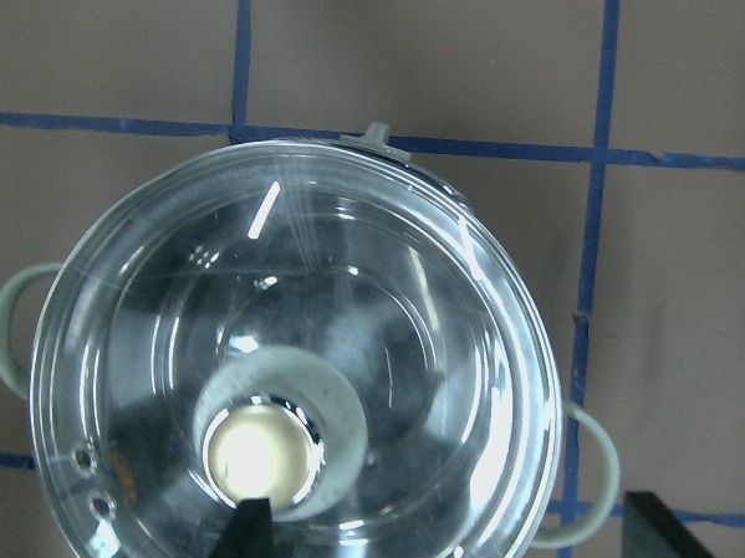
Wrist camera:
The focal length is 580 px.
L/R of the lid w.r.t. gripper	left
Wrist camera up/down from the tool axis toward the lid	up
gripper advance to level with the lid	19.8 centimetres
